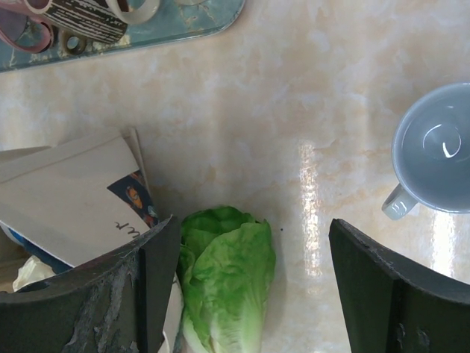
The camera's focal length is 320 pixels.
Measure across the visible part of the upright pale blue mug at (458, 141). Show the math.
Physical size ≈ 8.5 cm
Edges: (454, 83), (465, 213)
Size in pixels = √((465 - 454)² + (213 - 83)²) = 130 px
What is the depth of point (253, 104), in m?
0.35
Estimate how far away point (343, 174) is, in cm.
33.2
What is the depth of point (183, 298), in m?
0.29
